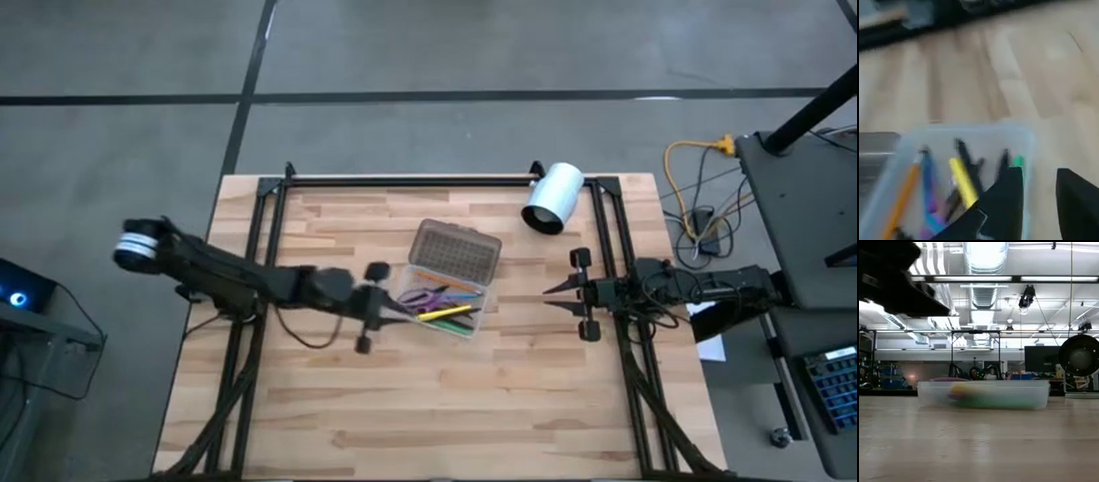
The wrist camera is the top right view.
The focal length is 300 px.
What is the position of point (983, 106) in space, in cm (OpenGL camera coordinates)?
(0.7, 1.8, -39.1)

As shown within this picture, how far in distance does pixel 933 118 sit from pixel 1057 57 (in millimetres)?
196

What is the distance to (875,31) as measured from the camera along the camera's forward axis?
644mm

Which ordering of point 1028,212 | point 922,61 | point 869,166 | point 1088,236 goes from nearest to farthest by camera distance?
point 1088,236 < point 1028,212 < point 869,166 < point 922,61

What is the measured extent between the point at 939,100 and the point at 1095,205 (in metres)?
0.367

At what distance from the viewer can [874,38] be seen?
0.622m

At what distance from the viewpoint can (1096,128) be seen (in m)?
0.313

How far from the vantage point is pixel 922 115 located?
16.14 inches

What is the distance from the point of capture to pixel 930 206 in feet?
0.961

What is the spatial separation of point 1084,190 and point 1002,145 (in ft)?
0.825

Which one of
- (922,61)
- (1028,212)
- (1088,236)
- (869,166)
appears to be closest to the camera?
(1088,236)

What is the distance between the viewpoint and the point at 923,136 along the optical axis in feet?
1.198

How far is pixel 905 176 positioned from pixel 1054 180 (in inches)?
6.06

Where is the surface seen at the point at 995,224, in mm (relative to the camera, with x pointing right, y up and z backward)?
(4, -23, -64)

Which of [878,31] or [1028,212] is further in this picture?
[878,31]

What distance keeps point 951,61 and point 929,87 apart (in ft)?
0.227

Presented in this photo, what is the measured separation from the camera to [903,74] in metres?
0.506

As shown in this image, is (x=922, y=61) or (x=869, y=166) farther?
(x=922, y=61)

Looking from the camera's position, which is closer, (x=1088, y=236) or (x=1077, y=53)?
(x=1088, y=236)

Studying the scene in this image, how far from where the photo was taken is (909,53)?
1.847 feet

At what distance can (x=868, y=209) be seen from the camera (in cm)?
30.4

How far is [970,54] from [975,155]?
8.83 inches

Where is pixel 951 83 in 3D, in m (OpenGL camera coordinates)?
(-0.038, 0.053, -0.447)
